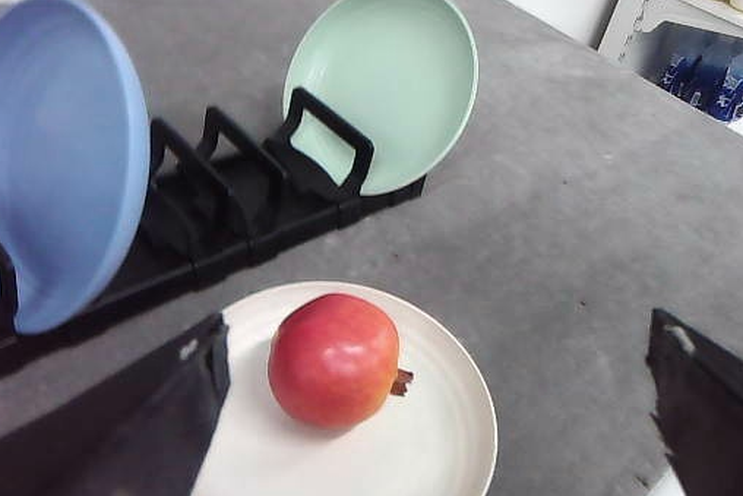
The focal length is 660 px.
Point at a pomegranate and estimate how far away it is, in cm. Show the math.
Pixel: (334, 362)
Edge pixels: (334, 293), (334, 429)
Apparent span = 429 - 293 = 136 px
Real span ~ 7.9 cm
Depth = focal length * real span / apparent span = 660 * 7.9 / 136 = 38.3 cm
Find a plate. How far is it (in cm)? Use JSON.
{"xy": [423, 464], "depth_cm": 42.0}
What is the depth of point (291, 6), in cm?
92.4
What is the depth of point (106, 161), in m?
0.39
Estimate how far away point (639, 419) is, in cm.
49.7
